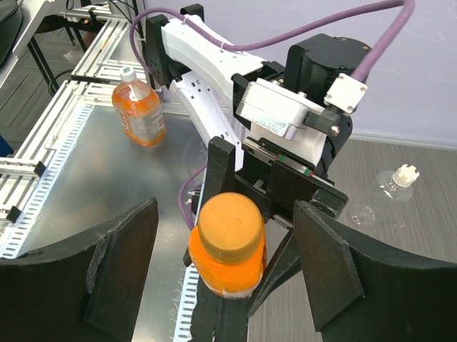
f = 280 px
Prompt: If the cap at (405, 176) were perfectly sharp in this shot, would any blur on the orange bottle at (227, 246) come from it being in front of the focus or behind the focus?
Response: In front of the focus.

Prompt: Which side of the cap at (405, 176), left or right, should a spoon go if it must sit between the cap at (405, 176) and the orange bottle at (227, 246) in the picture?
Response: Left.

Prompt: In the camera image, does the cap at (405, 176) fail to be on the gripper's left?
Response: Yes.

